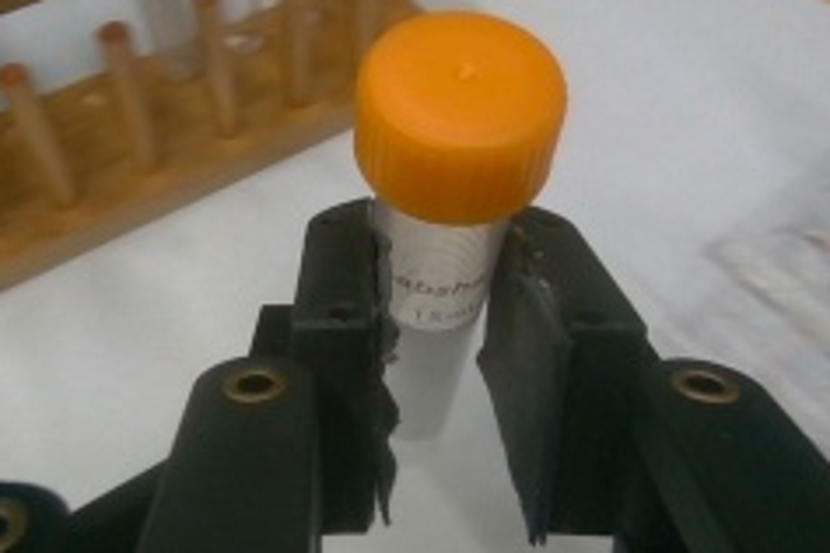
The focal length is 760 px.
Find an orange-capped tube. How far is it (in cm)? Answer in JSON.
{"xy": [460, 92], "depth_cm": 6.1}
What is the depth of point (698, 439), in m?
0.06
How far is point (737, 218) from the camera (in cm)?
27.4
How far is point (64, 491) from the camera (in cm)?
21.2
